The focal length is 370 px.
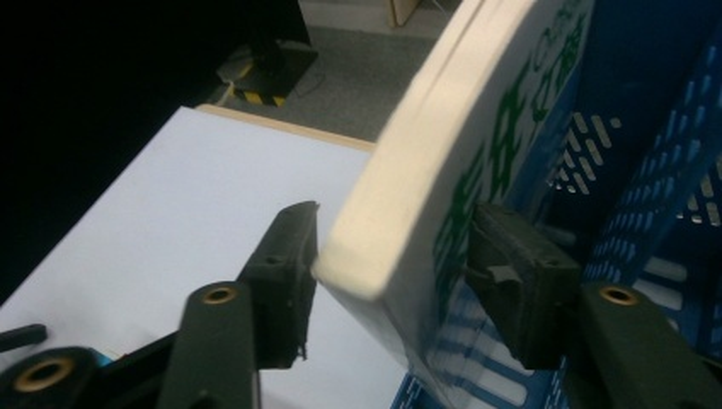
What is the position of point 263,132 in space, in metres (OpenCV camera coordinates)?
(-0.135, -0.101, 0.513)

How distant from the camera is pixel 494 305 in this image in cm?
8.7

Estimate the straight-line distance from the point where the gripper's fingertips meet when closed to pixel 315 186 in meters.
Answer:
0.33

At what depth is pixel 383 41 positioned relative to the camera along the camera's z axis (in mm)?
1604

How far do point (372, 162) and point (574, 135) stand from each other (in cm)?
22.3

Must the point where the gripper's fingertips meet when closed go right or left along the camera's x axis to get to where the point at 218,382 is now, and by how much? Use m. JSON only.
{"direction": "left", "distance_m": 0.027}

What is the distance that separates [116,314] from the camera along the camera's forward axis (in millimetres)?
410

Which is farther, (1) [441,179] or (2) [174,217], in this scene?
(2) [174,217]

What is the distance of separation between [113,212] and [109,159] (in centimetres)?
88.0

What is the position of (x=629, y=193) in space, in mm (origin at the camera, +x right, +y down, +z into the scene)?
(168, -7, 230)

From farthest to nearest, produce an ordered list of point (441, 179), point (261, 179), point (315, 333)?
1. point (261, 179)
2. point (315, 333)
3. point (441, 179)

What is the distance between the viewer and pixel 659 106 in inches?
8.14

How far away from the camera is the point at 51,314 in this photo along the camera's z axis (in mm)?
433

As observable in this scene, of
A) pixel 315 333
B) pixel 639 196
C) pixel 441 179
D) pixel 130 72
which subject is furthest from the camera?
pixel 130 72

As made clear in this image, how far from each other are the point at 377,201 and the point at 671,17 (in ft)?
0.65

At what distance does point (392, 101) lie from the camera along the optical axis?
1.39 m

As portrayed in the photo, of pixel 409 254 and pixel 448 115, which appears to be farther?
pixel 448 115

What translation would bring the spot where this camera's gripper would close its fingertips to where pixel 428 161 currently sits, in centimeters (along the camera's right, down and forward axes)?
(0.7, -1.7, -2.6)

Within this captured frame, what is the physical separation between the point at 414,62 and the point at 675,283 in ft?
4.44

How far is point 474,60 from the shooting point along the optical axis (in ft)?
0.33

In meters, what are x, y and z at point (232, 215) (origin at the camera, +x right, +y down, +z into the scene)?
(-0.154, 0.013, 0.446)

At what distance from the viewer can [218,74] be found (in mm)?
1621

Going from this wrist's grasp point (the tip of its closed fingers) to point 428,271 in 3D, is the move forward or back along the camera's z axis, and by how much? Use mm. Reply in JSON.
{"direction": "back", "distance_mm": 26}

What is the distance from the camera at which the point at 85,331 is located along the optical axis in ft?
1.34

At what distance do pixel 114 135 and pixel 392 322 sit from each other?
1.43m

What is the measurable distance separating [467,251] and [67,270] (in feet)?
1.78

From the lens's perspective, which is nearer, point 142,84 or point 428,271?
point 428,271
